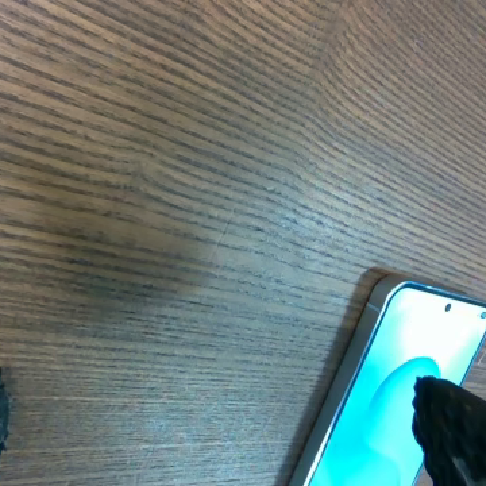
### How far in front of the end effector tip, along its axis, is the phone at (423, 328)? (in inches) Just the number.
2.2

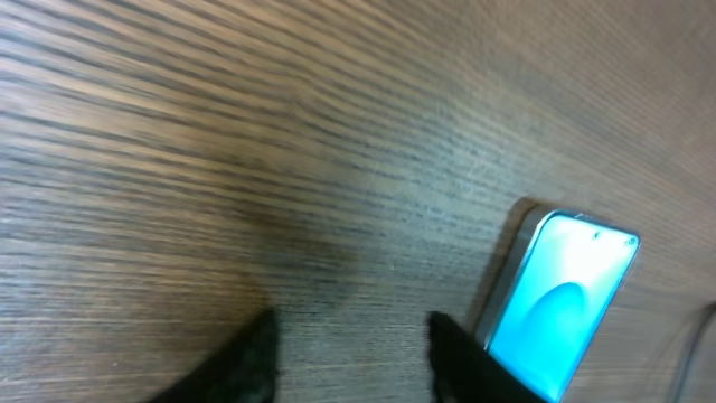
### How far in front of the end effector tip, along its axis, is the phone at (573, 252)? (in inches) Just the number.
1.7

